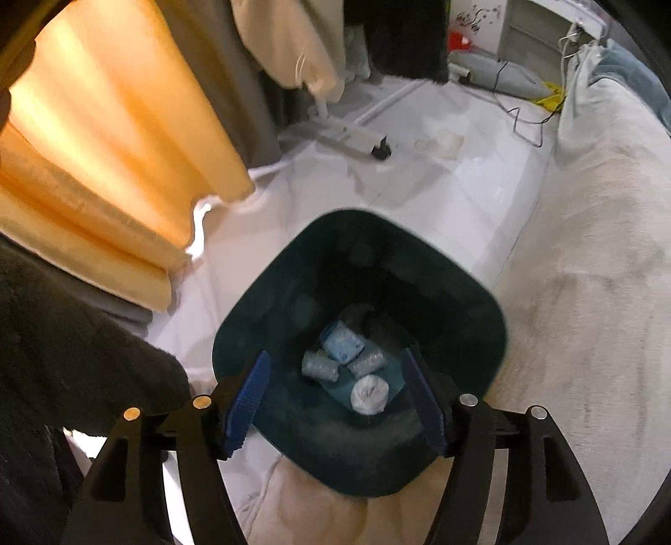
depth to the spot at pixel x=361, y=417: 40.0 centimeters
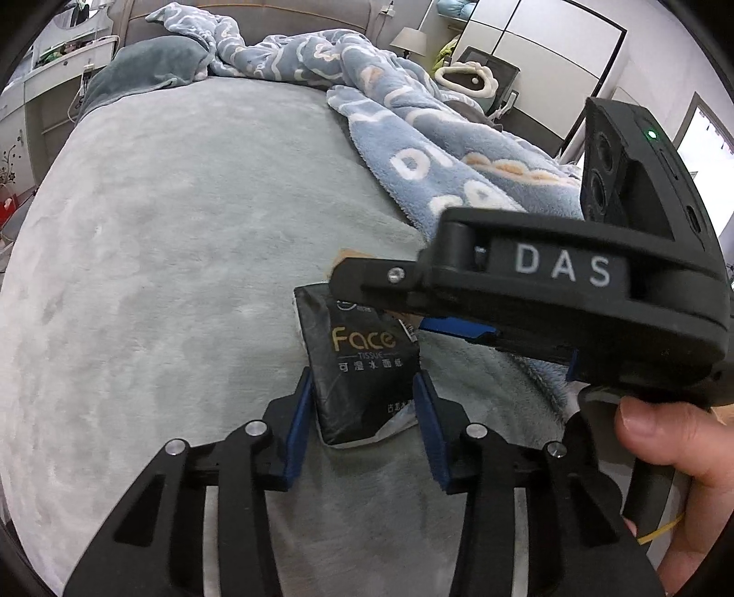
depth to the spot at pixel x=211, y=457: 6.6 centimeters
